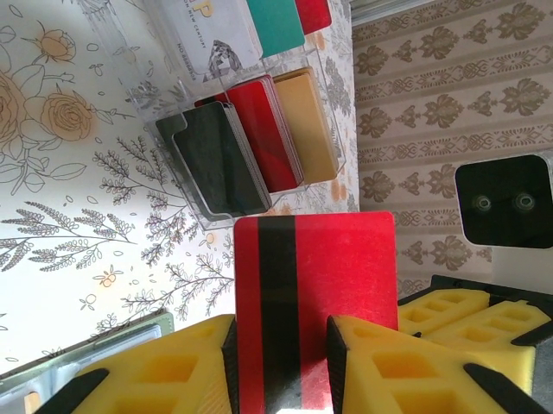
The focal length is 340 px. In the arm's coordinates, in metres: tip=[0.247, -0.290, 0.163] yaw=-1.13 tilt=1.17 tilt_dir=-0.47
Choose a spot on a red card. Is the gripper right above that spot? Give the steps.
Red card: at (308, 269)
Going straight down, the gripper lands at: (285, 330)
Error right in the image ≈ 0.000 m
Error up in the image ≈ 0.017 m
Image right, in the arm's axes = (cos(yaw), sin(yaw)) = (cos(-1.13), sin(-1.13)) = (0.427, -0.904)
Image up, in the arm's axes = (-sin(yaw), cos(yaw)) = (0.904, 0.427)
Move = error right · image right + error up · image up = 0.000 · (0.427, -0.904) + 0.017 · (0.904, 0.427) = (0.015, 0.007) m
Target = tip + move = (0.247, -0.290) + (0.015, 0.007) = (0.262, -0.283) m
Length of the move = √(0.015² + 0.007²) = 0.017 m
Lined up (within 0.02 m)? 0.017 < 0.02, so yes
